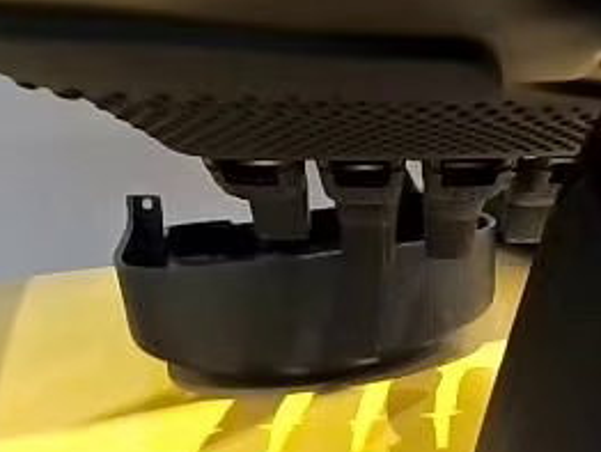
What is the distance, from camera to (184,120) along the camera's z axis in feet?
0.309

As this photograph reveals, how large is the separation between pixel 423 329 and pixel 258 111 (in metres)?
0.128

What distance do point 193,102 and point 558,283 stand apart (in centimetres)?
4.7

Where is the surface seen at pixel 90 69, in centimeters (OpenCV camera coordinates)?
(-2.0, -1.5, 7.3)

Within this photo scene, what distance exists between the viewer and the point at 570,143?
87 mm

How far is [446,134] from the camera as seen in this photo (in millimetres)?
91

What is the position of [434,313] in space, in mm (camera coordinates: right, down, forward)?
(40, 26, 201)

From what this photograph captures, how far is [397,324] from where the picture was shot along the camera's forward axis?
205mm

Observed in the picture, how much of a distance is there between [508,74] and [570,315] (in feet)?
0.080

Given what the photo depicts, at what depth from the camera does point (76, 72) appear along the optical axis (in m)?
0.075

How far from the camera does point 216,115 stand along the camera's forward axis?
9.1 centimetres

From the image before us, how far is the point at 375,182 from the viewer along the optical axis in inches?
5.76

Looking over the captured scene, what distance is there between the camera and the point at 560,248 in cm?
6.7

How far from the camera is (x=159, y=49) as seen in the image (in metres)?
0.067

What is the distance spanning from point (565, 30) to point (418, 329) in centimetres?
15.2

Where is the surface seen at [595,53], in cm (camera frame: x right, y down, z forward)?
(2.7, -1.6, 6.1)
